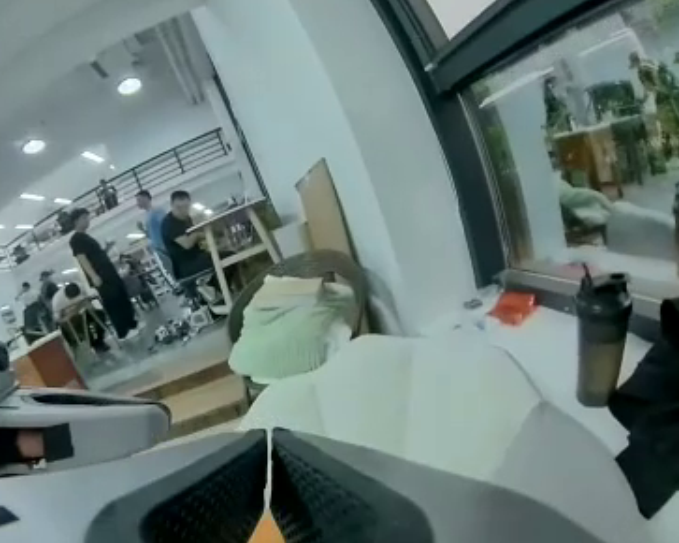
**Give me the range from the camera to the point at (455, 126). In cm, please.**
80.2cm

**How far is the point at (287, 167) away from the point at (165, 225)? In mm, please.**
1344mm

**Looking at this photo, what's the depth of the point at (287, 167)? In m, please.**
1.704m

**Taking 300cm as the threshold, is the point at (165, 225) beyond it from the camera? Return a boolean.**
false

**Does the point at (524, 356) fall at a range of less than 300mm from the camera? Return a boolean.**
false

